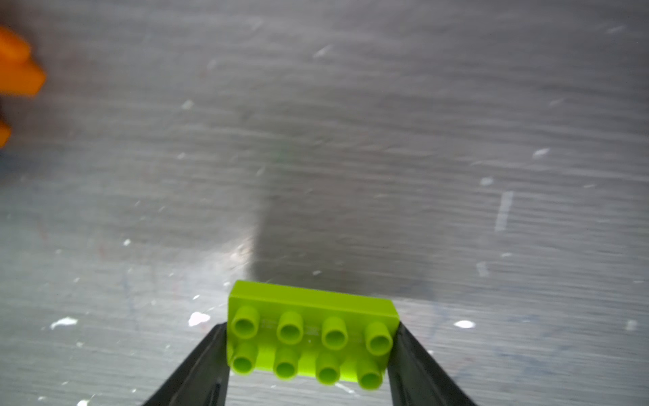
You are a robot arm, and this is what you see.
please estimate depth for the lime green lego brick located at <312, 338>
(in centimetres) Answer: Roughly 8 centimetres from the viewpoint.
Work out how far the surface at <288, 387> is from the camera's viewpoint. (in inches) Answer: The surface at <288, 387> sits about 5 inches away.
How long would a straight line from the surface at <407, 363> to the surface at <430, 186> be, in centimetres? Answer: About 6 centimetres.
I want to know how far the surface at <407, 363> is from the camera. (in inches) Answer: It's about 3 inches away.
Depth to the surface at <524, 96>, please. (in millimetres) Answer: Somewhere near 82 millimetres.
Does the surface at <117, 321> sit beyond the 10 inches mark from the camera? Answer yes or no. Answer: No.
